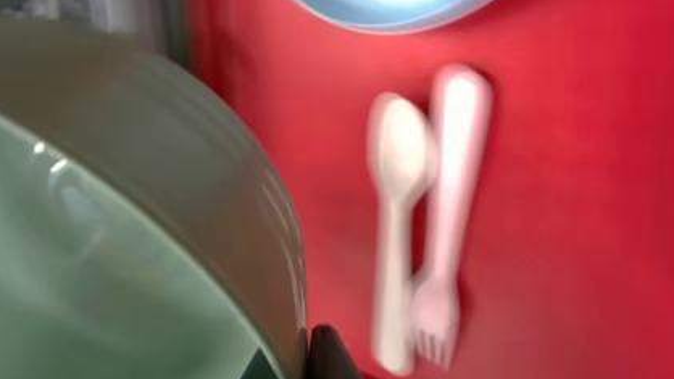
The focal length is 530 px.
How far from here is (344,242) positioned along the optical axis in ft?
1.04

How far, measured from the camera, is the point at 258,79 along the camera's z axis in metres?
0.33

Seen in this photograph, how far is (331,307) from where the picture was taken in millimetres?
339

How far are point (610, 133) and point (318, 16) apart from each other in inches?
6.17

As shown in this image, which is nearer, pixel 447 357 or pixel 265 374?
pixel 265 374

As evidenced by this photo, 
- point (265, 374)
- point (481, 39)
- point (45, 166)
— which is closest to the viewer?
point (265, 374)

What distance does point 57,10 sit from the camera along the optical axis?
0.913 feet

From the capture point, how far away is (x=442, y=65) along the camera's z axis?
0.815ft

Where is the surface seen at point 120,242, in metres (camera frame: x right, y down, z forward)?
(-0.056, 0.014, 0.133)

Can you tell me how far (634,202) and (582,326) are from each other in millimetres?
62

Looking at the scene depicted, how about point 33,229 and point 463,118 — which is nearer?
point 33,229

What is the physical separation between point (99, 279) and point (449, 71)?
0.582ft

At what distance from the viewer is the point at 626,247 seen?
0.22 metres

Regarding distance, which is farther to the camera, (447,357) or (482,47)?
(447,357)

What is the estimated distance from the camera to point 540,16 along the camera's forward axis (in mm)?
217

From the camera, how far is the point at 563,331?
0.25m

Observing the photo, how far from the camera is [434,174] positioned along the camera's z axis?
0.858ft

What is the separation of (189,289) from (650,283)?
0.608 feet

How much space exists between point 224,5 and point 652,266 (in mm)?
270

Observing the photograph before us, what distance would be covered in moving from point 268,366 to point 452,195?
19.6cm

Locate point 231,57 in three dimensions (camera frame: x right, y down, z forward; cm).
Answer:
(-7.0, -8.7, 33.6)

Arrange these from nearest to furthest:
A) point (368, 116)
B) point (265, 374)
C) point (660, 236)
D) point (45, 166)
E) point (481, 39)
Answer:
1. point (265, 374)
2. point (45, 166)
3. point (660, 236)
4. point (481, 39)
5. point (368, 116)

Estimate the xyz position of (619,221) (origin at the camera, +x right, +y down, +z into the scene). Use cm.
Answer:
(11.4, 1.3, 22.0)
